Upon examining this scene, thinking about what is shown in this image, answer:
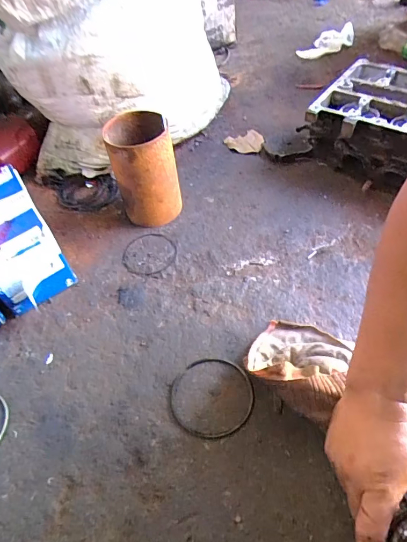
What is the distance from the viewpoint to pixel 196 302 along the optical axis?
56.2cm

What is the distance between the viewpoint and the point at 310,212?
25.89 inches

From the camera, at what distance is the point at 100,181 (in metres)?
0.756

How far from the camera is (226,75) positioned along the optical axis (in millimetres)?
996

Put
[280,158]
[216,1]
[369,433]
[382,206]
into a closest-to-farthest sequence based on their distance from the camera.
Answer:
[369,433]
[382,206]
[280,158]
[216,1]

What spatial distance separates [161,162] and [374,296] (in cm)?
36.2

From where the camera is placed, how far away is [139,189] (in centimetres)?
60.1

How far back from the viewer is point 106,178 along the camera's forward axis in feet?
2.491

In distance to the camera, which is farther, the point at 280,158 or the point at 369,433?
the point at 280,158

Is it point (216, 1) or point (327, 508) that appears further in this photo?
point (216, 1)

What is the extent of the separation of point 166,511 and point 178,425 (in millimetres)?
87

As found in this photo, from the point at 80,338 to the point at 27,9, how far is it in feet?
1.644

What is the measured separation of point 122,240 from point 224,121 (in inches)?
15.39

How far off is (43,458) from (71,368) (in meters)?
0.110

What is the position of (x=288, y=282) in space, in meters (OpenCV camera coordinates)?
(0.125, 0.017, 0.571)

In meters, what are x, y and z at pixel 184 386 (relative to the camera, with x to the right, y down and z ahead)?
(-0.023, 0.143, 0.481)

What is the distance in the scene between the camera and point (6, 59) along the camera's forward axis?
2.103 feet

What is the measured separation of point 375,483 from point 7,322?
19.82 inches

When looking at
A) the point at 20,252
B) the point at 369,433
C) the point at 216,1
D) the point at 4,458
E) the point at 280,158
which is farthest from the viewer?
the point at 216,1

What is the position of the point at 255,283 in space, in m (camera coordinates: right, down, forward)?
(0.078, 0.018, 0.576)

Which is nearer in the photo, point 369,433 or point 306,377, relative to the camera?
point 369,433

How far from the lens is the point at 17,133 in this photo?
2.477 ft

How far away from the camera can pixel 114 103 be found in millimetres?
654
